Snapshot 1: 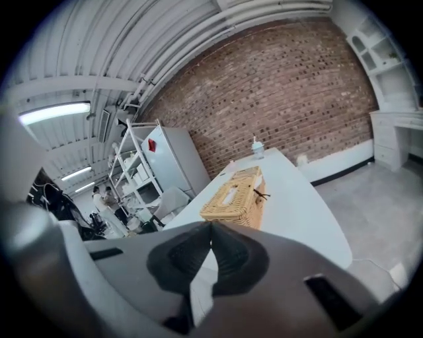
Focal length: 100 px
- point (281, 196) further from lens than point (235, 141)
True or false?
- false
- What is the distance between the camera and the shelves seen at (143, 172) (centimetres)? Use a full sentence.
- The distance from the camera to the shelves seen at (143, 172) comes out to 144.6 centimeters.
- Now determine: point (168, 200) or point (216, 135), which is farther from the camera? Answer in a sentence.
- Between point (168, 200) and point (216, 135), the greater distance from the camera belongs to point (216, 135).
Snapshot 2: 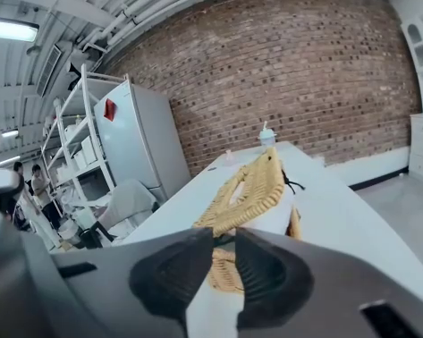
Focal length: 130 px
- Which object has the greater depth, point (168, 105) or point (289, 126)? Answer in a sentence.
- Between point (168, 105) and point (289, 126), the object deeper in the scene is point (168, 105).
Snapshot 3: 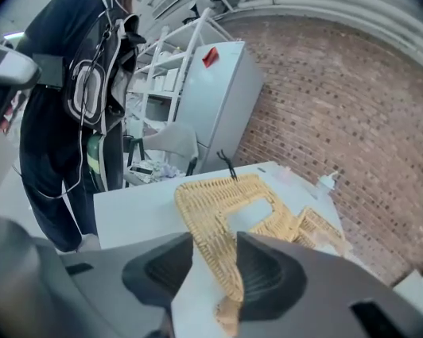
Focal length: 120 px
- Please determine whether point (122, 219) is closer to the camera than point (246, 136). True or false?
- true
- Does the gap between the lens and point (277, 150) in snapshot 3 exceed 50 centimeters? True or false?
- true
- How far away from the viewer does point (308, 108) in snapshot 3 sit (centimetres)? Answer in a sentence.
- Point (308, 108) in snapshot 3 appears at a camera distance of 87.7 centimeters.
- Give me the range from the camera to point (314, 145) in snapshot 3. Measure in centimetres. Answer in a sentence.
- The estimated depth of point (314, 145) in snapshot 3 from the camera is 89.7 centimeters.
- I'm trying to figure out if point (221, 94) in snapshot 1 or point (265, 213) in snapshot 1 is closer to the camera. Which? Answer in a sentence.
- Of point (265, 213) in snapshot 1 and point (221, 94) in snapshot 1, the one nearer the lens is point (265, 213) in snapshot 1.
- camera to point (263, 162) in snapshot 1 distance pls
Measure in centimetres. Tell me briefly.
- The camera depth at point (263, 162) in snapshot 1 is 73.7 centimeters.
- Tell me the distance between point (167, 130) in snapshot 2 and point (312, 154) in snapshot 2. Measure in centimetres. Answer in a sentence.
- The actual distance between point (167, 130) in snapshot 2 and point (312, 154) in snapshot 2 is close to 147.0 centimeters.
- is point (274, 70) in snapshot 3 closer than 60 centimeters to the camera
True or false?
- false
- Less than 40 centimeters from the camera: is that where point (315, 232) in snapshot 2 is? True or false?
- true
